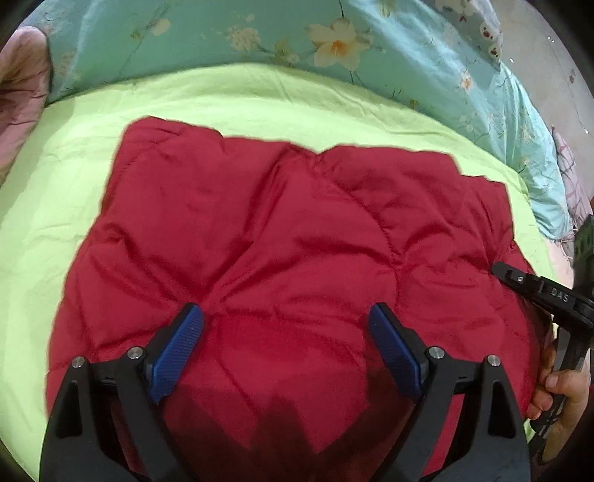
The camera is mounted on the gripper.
Question: am i right that point 407,218 is further from camera than point 373,116
Answer: no

Question: What's the depth of point 310,99 in this frame in centimeters? Number only.
Answer: 30.2

Question: how far is point 407,218 from point 310,99 in real life
(Unit: centimeters) Number only.
Answer: 27.2

Question: Given 5 cm, is point 268,205 nearer the camera than that?
Answer: no

Question: How much more depth does point 407,91 have than point 405,195 in centimeters? Number only.
Answer: 19.3

Question: Depth to point 237,65, please. (Unit: centimeters) Number only.
Answer: 27.4

